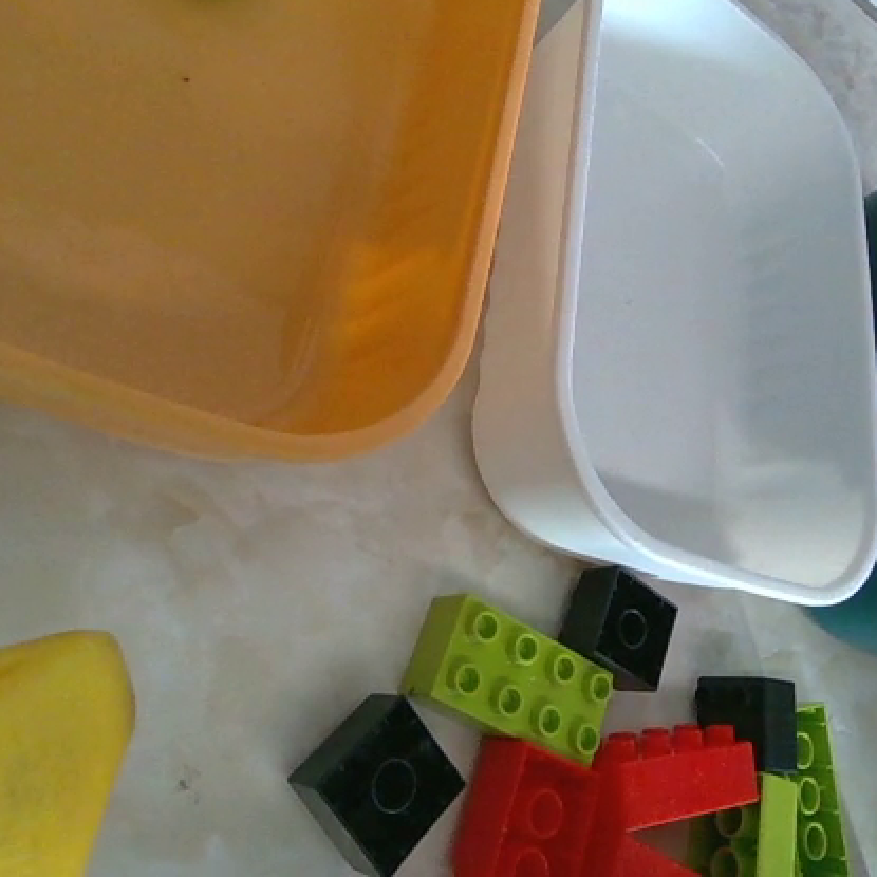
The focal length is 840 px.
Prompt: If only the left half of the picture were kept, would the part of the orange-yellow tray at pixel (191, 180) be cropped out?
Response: no

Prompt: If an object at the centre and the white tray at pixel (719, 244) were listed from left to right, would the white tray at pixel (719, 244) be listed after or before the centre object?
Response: after

